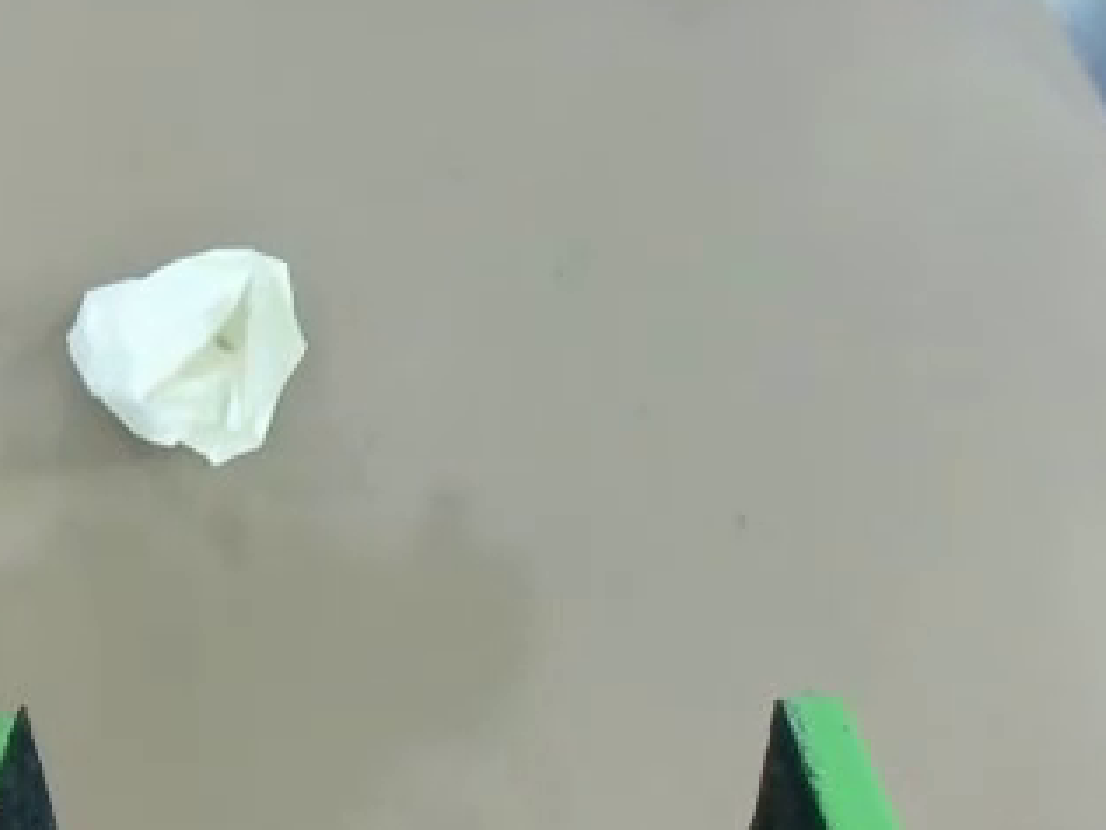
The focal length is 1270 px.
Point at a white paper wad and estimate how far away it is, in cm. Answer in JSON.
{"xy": [187, 348], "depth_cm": 30.2}
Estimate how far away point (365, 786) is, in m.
0.327
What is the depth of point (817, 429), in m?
0.365
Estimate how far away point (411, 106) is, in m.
0.344
